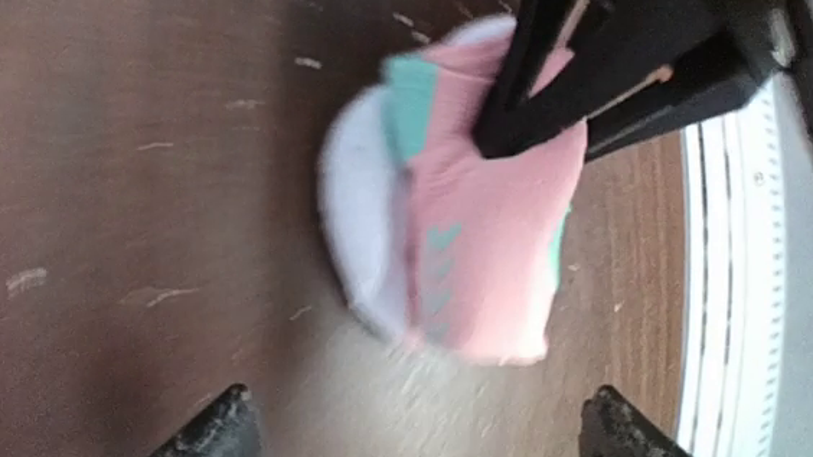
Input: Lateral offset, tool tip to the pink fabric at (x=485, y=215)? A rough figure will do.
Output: Estimate: 2cm to the right.
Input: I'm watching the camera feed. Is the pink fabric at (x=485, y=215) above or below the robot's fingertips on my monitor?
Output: The pink fabric at (x=485, y=215) appears above the robot's fingertips in the image.
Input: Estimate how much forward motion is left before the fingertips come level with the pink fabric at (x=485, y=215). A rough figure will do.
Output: Approximately 6cm.
